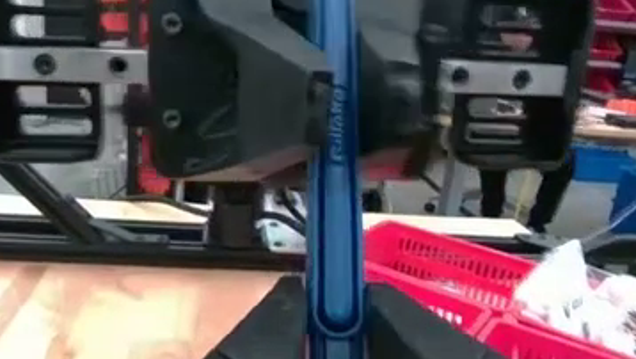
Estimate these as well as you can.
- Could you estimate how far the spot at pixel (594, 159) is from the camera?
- 3.806 meters.
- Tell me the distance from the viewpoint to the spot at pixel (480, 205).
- 3.058 meters.
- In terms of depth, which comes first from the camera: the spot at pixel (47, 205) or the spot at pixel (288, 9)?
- The spot at pixel (288, 9).
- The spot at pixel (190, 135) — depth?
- 0.156 meters.
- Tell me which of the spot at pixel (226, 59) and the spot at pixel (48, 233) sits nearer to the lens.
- The spot at pixel (226, 59).
